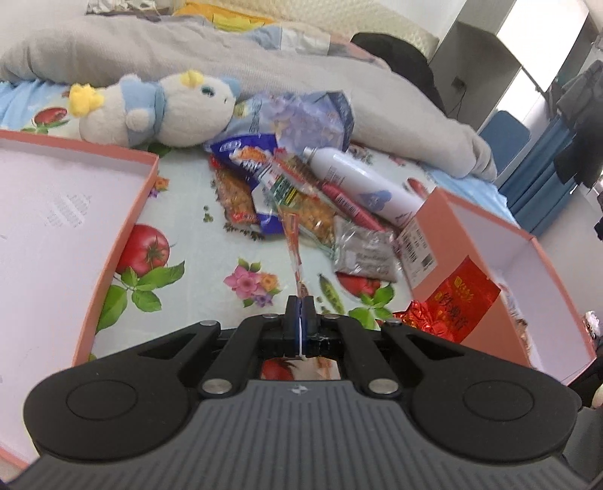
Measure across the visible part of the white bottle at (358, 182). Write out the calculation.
Physical size ≈ 5.8 cm
Opposite edges: (350, 198), (368, 167)
Size in pixels = √((368 - 350)² + (198 - 167)²) = 36 px
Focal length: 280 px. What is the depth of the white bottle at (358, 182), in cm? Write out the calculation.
Distance = focal length × physical size / size in pixels = 280 × 5.8 / 36 = 45.1 cm
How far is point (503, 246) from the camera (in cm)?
45.9
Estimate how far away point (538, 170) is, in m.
1.77
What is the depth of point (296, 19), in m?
1.41
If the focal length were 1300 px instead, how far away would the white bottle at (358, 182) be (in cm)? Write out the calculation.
Distance = focal length × physical size / size in pixels = 1300 × 5.8 / 36 = 209.4 cm
